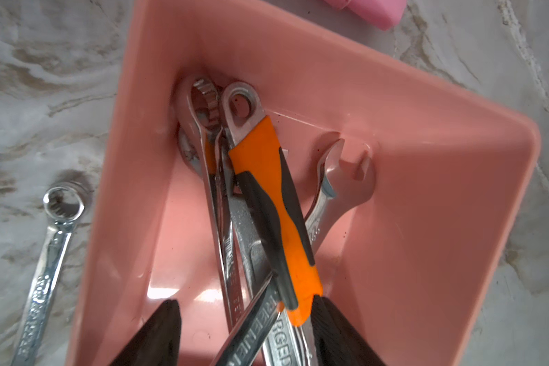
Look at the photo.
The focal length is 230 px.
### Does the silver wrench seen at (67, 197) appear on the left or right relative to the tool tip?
left

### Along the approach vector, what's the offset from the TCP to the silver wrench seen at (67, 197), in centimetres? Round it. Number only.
6

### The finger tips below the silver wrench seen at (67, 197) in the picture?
yes

